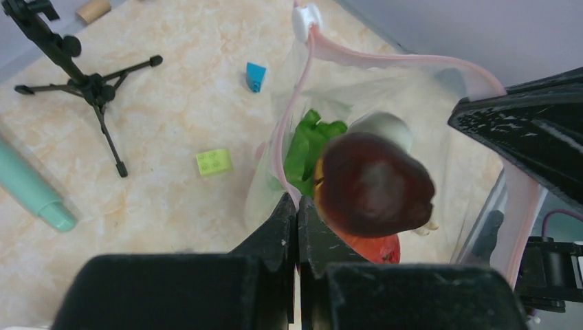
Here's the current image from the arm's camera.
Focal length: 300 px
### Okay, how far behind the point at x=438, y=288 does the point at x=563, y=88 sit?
0.097 metres

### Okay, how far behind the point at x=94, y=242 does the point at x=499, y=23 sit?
0.110 metres

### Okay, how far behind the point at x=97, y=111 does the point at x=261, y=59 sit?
0.131 metres

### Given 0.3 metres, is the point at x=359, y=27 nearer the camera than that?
no

